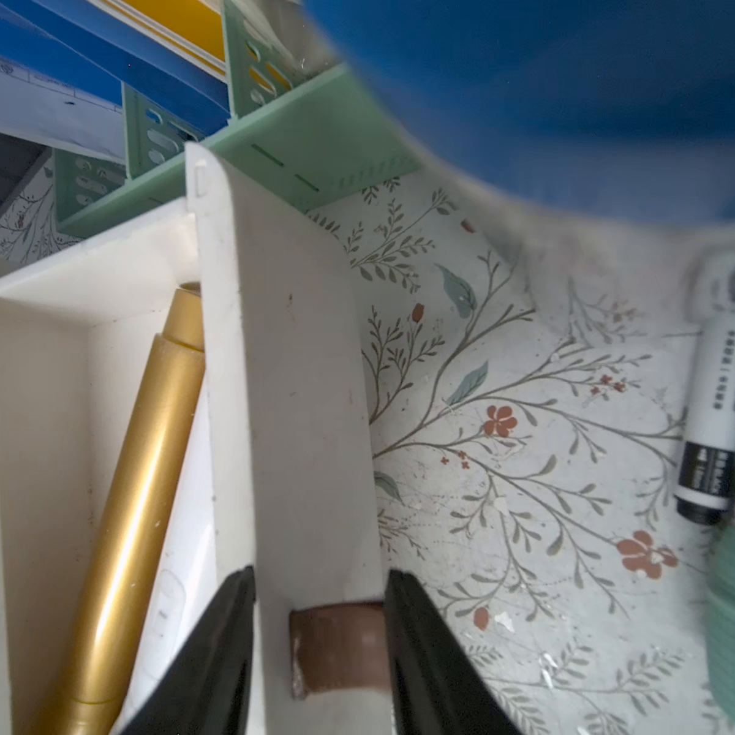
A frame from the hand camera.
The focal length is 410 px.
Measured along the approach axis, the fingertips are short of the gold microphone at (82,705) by 3.3 cm.
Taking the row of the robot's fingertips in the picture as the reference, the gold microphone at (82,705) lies below it.
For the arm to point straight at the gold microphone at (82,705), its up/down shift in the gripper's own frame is 11.7 cm down.
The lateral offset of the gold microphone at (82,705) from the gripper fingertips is 10.6 cm to the left.
